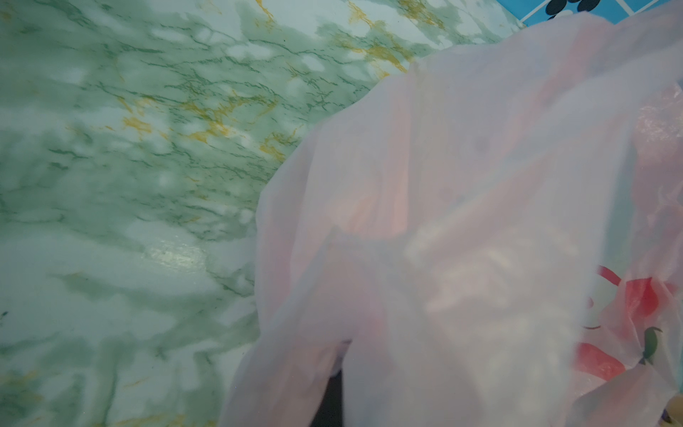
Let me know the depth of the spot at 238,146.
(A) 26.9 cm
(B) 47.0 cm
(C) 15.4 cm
C

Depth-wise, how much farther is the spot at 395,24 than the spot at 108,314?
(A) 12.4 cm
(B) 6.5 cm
A

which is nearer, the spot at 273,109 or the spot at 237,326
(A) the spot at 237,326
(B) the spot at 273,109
A

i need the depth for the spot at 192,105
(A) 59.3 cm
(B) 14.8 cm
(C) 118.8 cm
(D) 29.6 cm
B

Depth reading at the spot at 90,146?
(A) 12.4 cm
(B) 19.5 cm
A

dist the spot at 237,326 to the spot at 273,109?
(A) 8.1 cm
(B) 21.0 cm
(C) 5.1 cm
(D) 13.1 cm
D

